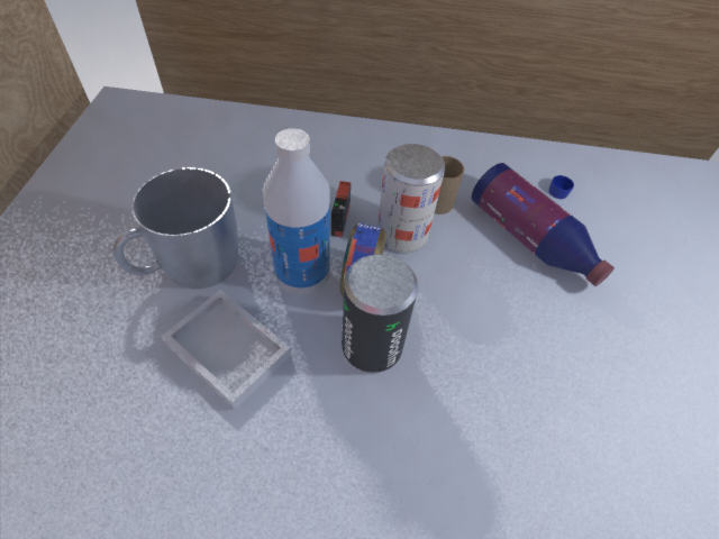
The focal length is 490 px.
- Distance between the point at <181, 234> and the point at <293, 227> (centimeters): 11 cm
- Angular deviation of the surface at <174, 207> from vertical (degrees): 3 degrees
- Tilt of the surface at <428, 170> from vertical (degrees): 90 degrees
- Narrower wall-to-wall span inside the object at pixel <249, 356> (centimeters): 7 cm
